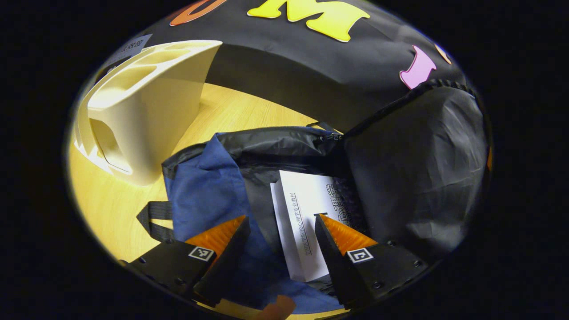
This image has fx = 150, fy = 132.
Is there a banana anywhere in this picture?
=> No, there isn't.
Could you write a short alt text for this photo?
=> A two-fingered gripper reaches toward a white book or stack of papers on an open blue and black bag on a wooden table.
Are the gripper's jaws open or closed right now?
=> The gripper is open, with a gap between its two fingers.
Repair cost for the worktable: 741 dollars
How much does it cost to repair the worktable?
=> Repairing the worktable costs 741 dollars.
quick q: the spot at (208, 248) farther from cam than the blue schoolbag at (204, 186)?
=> no
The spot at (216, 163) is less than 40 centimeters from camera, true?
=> yes
